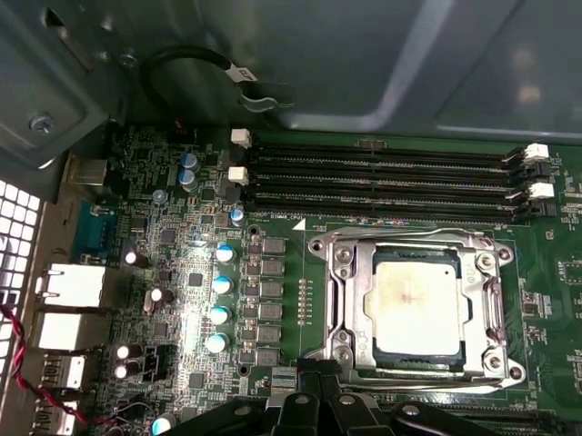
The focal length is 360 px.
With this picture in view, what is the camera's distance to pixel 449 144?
0.192 meters

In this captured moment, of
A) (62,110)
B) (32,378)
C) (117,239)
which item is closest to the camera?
(62,110)

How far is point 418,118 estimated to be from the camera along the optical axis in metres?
0.182

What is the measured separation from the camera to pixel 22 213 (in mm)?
137

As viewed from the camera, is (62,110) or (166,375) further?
(166,375)

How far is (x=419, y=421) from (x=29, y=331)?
0.146 metres

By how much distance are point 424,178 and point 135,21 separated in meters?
0.147

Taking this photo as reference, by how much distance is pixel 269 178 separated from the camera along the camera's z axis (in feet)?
0.614

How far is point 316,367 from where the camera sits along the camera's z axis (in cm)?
13.7

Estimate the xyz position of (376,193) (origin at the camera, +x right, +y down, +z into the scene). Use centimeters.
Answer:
(4.5, -1.6, 18.6)

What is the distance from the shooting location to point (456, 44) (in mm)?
132

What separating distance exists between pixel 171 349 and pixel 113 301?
3.5cm

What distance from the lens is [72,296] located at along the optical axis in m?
0.145

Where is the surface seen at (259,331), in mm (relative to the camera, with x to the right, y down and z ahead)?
(-14, 49, 164)

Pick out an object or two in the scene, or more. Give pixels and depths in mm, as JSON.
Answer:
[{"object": "closed cpu cover", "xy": [487, 300], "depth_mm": 169}]

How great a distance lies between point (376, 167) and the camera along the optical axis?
0.188m

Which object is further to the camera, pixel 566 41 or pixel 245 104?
pixel 245 104

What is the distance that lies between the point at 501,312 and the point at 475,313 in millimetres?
13
